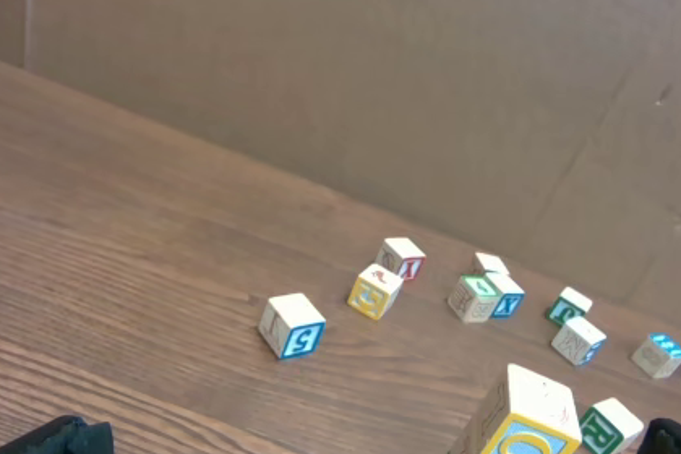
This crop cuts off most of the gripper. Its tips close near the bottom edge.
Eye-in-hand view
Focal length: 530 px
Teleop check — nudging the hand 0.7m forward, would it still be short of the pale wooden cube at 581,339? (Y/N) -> N
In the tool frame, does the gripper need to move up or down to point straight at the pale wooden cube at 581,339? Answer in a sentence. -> To aim directly at the pale wooden cube at 581,339, the end effector must shift, in its own frame, down.
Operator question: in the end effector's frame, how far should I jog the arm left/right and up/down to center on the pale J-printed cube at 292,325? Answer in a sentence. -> To line the gripper up with the pale J-printed cube at 292,325 in its own frame, it should move 0.039m left and 0.113m down.
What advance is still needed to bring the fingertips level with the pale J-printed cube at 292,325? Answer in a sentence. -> To be level with the pale J-printed cube at 292,325, the gripper must still advance 0.215m.
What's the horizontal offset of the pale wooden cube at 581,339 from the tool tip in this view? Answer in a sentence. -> The left-right offset of the pale wooden cube at 581,339 with respect to the end effector is 0.204m right.
